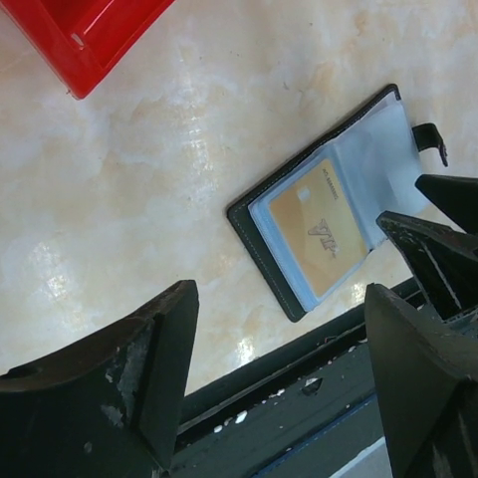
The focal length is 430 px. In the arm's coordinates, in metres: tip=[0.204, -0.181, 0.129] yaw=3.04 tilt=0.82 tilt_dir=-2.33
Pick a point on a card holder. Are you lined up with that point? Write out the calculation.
Card holder: pixel (301, 218)
Spot straight below the gripper: (164, 230)
Error right in the picture ≈ 0.088 m
Error up in the picture ≈ -0.001 m
Picture right, in the arm's axes = (cos(yaw), sin(yaw)) = (cos(3.04), sin(3.04)) = (-0.995, 0.101)
Picture up, in the arm's axes = (-sin(yaw), cos(yaw)) = (-0.101, -0.995)
Move = error right · picture right + error up · picture up = 0.088 · (-0.995, 0.101) + (-0.001) · (-0.101, -0.995) = (-0.087, 0.010) m
Goal = tip + move = (0.204, -0.181) + (-0.087, 0.010) = (0.117, -0.171) m
Length of the move = √((-0.087)² + 0.010²) = 0.088 m
Lined up (within 0.02 m)? 0.088 ≥ 0.02, so no
